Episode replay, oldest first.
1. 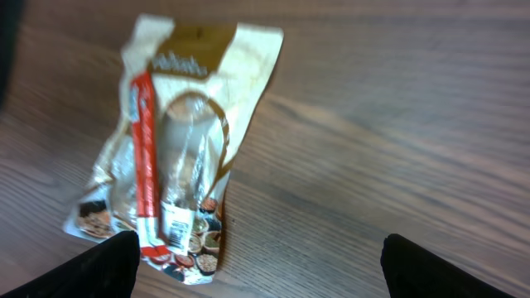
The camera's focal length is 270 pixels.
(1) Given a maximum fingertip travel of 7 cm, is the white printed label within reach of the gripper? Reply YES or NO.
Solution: NO
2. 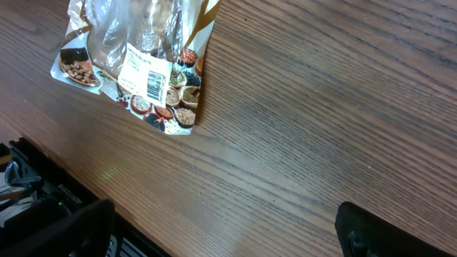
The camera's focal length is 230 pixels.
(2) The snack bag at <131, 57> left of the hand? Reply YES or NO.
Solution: YES
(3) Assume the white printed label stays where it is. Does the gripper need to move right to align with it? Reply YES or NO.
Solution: NO
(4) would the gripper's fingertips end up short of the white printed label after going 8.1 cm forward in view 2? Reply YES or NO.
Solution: YES
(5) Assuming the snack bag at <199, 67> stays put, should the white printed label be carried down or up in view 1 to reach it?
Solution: Up
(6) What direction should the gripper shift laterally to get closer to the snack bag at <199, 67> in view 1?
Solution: Left
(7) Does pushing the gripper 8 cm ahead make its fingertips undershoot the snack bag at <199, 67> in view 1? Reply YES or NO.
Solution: YES
